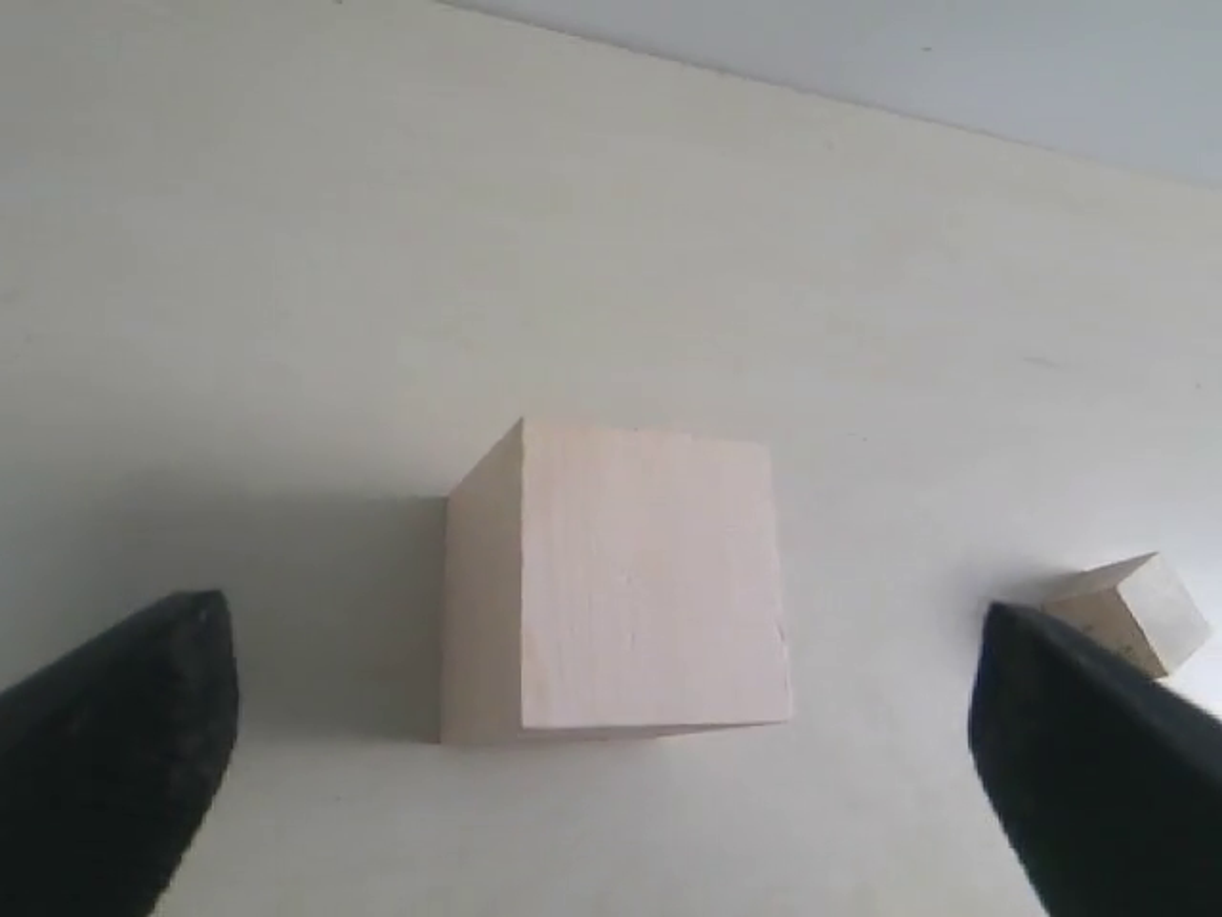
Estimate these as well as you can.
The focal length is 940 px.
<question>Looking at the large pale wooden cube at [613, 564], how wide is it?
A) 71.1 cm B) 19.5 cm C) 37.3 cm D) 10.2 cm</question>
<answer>D</answer>
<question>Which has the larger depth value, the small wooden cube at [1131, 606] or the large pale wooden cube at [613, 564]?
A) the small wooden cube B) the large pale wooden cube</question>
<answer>A</answer>
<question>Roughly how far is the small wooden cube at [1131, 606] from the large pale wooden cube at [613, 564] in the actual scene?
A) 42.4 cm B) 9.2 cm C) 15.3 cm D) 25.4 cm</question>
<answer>D</answer>
